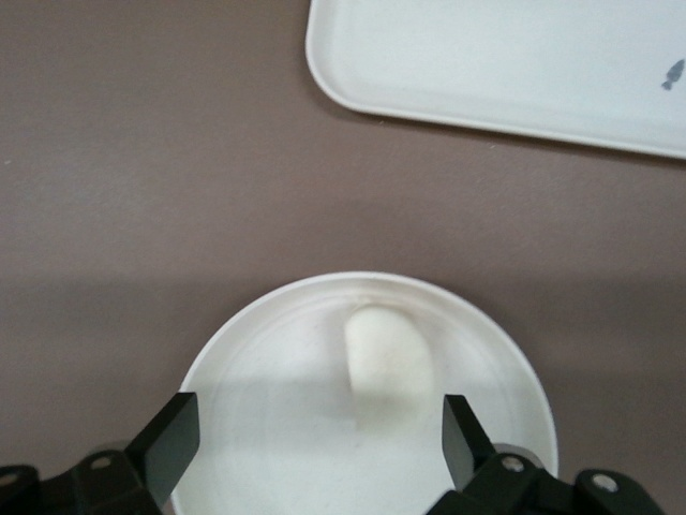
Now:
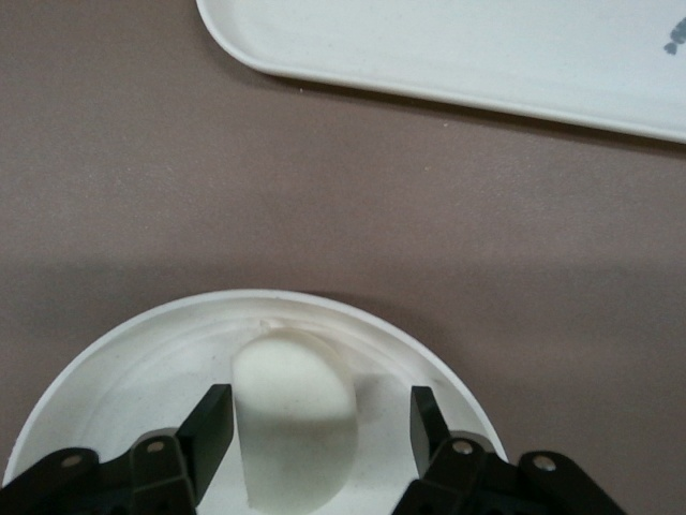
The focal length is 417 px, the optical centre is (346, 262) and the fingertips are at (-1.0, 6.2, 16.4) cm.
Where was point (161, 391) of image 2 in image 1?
[276, 353]
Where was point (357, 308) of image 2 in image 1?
[434, 285]
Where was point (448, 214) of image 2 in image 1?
[495, 215]
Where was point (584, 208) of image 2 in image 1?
[601, 209]
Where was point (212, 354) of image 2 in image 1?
[316, 324]
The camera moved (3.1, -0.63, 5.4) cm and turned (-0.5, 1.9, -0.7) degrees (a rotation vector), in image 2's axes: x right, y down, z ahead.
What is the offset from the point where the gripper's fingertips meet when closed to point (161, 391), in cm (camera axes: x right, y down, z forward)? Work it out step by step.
Match in image 1: (276, 353)
Lens distortion: small
With the camera's turn undone = (276, 353) rotated by (0.5, -1.9, 0.7) degrees = (261, 349)
Parallax in x = 261 - 161 = 100 px
Pixels from centre = 261 - 346 = -85 px
Depth = (focal length * move right - pixels from centre * move ahead) / parallax = (417 * 3.1 - (-85) * 5.4) / 100 = (1292.7 - (-459)) / 100 = 1751.7 / 100 = 17.5 cm
Right of the camera = (x - centre x) * depth / focal length = (161 - 346) * 17.5 / 417 = -7.8 cm
Down from the camera = (y - centre y) * depth / focal length = (391 - 262) * 17.5 / 417 = 5.4 cm
From the fingertips = (right, down, depth) - fingertips = (-7.8, 5.4, 17.5) - (-1.0, 6.2, 16.4) = (-6.8, -0.8, 1.1) cm
Would closing now pinch that exact spot? no
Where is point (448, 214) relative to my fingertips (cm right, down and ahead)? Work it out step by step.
Match in image 1: (495, 215)
Lens distortion: small
With the camera's turn undone = (495, 215) rotated by (0.5, -1.9, 0.7) degrees = (480, 214)
Parallax in x = 480 - 448 = 32 px
Pixels from centre = 480 - 346 = 134 px
Depth = (focal length * move right - pixels from centre * move ahead) / parallax = (417 * 3.1 - 134 * 5.4) / 32 = (1292.7 - 723.6) / 32 = 569.1 / 32 = 17.8 cm
Right of the camera = (x - centre x) * depth / focal length = (448 - 346) * 17.8 / 417 = 4.4 cm
Down from the camera = (y - centre y) * depth / focal length = (214 - 262) * 17.8 / 417 = -2.0 cm
From the fingertips = (right, down, depth) - fingertips = (4.4, -2.0, 17.8) - (-1.0, 6.2, 16.4) = (5.4, -8.2, 1.4) cm
Would closing now pinch that exact spot? no
